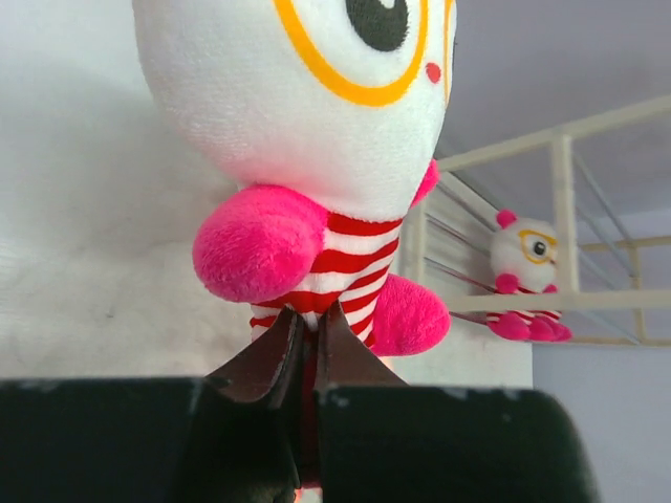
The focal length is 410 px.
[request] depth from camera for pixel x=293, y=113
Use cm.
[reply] 10 centimetres.
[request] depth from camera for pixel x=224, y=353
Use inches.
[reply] 13 inches.
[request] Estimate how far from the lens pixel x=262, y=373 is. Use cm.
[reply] 8 centimetres.
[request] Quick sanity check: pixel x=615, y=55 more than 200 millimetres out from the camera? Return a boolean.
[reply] True
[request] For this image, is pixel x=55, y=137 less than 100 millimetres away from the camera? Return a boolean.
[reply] False
